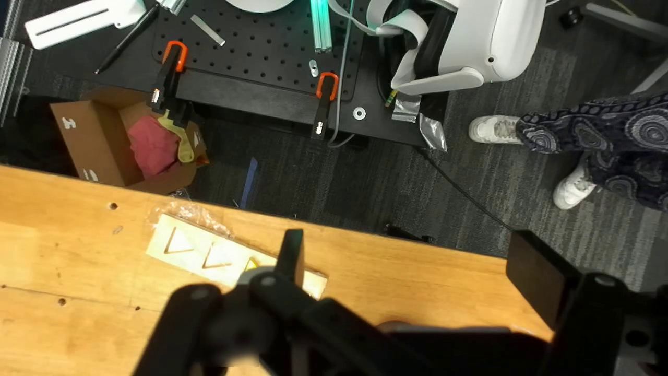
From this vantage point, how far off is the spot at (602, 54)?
Roughly 4.6 feet.

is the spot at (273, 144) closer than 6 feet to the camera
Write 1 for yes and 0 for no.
1

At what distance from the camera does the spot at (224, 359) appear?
Roughly 0.4 feet.

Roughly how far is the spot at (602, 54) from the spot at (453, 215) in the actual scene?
Roughly 2.7 feet.

